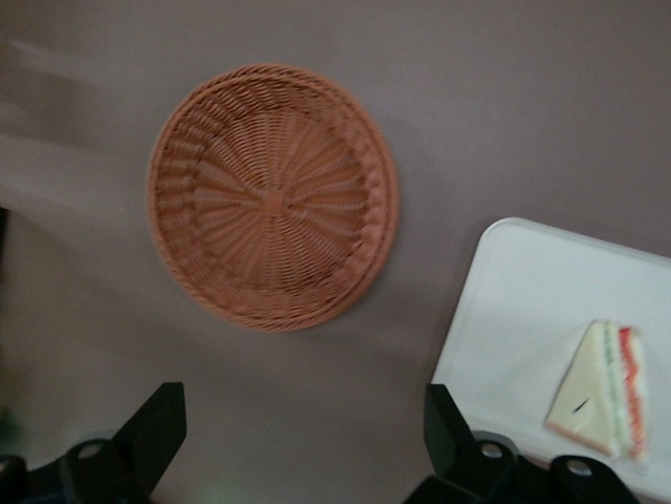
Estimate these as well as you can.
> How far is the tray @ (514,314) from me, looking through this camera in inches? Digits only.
18.8
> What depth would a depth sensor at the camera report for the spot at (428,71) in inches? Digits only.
17.9
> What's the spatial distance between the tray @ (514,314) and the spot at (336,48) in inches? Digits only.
14.7
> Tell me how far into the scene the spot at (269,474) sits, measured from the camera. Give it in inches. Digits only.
22.3
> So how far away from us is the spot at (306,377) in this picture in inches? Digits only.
21.1
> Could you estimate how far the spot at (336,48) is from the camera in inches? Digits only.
18.4
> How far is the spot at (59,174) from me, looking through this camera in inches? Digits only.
21.8
